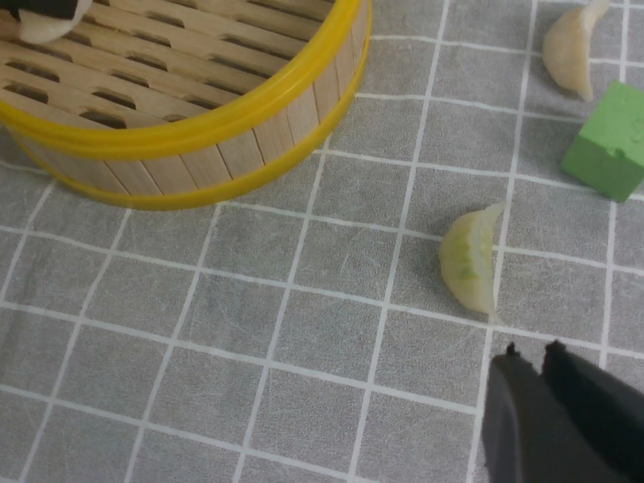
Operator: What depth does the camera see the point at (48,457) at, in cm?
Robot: 28.0cm
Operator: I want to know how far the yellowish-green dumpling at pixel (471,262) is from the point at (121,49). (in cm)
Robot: 22.8cm
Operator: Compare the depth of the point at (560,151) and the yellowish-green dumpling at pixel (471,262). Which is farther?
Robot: the point at (560,151)
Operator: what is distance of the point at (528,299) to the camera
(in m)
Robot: 0.292m
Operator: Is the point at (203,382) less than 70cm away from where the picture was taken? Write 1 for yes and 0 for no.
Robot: 1
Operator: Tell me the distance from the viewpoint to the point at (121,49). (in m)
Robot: 0.346m
